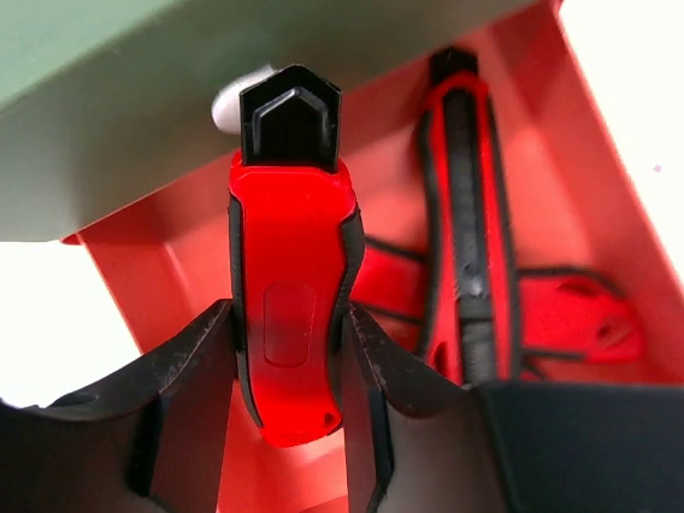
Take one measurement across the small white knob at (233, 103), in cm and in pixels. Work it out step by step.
Physical span ~ 1.5 cm
Endpoints: (219, 130), (251, 72)
Span in the image = sqrt((251 - 219)**2 + (130 - 72)**2) = 66 px
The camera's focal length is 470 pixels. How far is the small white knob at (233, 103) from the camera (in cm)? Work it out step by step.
Depth = focal length * physical span / span in the image = 470 * 1.5 / 66 = 10.7 cm
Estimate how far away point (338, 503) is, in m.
0.233
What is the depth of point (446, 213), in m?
0.187
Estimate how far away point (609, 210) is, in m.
0.170
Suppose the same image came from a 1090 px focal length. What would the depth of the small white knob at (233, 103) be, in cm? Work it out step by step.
Depth = focal length * physical span / span in the image = 1090 * 1.5 / 66 = 24.8 cm
